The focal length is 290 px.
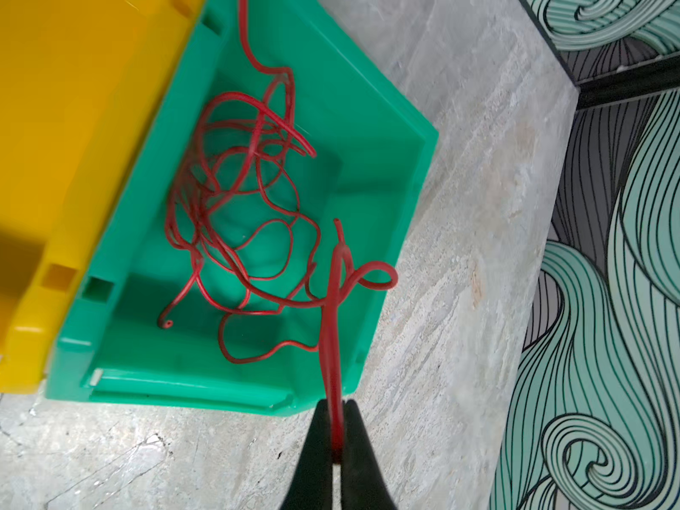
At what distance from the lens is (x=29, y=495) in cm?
14.2

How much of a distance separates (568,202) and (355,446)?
0.553m

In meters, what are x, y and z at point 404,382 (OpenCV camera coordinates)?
(0.064, 0.118, 0.287)

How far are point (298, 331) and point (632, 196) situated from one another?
0.503 metres

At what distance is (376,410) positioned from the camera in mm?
270

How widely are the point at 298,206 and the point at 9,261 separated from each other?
0.142 m

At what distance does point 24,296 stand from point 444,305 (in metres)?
0.307

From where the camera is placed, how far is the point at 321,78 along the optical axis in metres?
0.134

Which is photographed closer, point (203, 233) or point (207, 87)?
point (207, 87)

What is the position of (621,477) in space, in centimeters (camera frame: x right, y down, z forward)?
(35.4, 26.4, 36.9)

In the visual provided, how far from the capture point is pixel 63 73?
0.421 ft

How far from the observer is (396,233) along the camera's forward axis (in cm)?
15.1

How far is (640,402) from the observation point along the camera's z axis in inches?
14.50

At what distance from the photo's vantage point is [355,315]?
14.9cm

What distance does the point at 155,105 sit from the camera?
0.293ft

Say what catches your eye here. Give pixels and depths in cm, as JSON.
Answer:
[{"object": "green bin", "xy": [383, 145], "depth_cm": 16.8}]

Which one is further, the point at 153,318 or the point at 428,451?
the point at 428,451

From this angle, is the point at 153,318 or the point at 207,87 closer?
the point at 207,87
